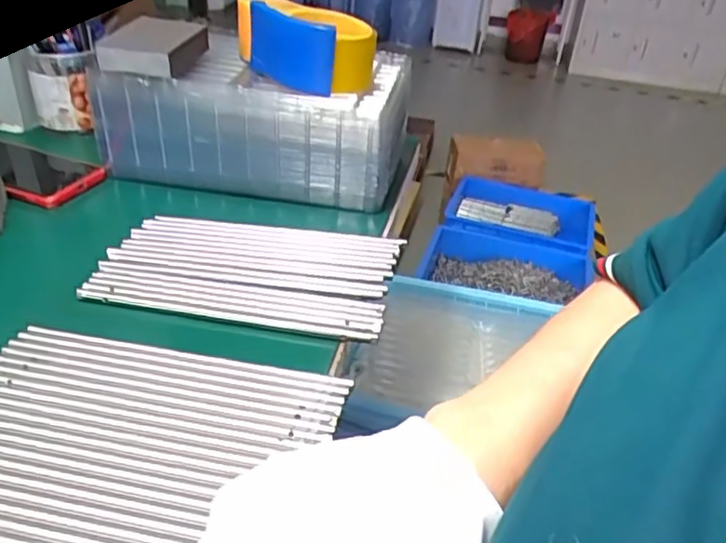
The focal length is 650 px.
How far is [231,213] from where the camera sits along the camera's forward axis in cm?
61.3

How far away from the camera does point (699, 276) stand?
8.86 inches

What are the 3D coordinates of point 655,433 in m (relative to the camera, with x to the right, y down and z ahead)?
(0.080, 0.044, 0.176)

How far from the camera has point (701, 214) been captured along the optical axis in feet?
0.978

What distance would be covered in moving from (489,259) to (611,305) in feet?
4.401

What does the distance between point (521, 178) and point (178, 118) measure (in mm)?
1631

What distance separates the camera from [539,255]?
1680 millimetres

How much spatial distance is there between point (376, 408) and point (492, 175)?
133.0cm

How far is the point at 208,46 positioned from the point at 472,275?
1.113 m

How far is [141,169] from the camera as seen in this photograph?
602 millimetres

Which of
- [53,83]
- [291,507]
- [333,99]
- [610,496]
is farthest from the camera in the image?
[53,83]

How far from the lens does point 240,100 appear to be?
55.0cm

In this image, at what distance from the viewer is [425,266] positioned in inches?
64.60

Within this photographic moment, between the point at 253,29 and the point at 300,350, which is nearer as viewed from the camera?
the point at 300,350

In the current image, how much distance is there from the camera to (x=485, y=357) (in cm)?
85.3

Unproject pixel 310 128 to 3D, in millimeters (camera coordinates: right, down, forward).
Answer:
(-45, -123, 558)

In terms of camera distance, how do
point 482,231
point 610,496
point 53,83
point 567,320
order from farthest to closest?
point 482,231, point 53,83, point 567,320, point 610,496

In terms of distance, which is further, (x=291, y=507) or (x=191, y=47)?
(x=191, y=47)

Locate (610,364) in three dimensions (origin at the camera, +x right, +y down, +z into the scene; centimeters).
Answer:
(8.6, 3.3, 22.5)

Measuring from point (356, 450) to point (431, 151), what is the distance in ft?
7.573

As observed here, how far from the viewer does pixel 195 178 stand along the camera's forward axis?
1.945 feet

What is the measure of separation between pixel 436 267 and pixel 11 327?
4.298ft

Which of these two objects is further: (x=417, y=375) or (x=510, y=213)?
(x=510, y=213)
